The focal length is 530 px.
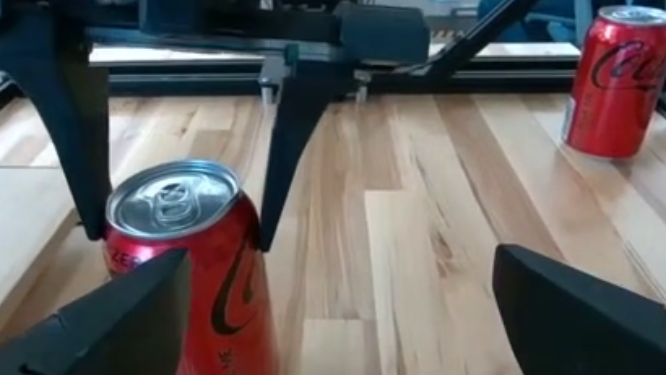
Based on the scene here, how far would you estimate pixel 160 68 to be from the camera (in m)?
0.643

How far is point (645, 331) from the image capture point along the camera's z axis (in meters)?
0.071

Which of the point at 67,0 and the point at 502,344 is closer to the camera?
the point at 67,0

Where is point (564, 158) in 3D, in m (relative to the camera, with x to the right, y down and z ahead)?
(0.208, -0.027, 0.488)

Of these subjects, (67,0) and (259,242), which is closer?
(67,0)

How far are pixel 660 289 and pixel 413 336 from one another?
0.167 meters

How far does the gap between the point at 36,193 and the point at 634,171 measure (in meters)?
0.481

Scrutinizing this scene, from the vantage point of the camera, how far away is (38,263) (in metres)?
0.299

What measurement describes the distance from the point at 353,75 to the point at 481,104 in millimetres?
437

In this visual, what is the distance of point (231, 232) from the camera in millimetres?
202

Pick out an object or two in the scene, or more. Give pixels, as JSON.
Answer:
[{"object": "red cola can", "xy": [200, 294]}]

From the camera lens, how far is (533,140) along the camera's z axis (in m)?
0.519

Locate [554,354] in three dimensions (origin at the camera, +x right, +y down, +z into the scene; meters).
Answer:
(0.036, 0.027, 0.088)

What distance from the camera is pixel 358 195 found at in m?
0.433

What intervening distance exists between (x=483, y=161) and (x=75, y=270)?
34.7 centimetres

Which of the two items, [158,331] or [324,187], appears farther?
[324,187]

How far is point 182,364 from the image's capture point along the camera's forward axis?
0.218 metres

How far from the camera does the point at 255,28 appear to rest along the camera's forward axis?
192 mm
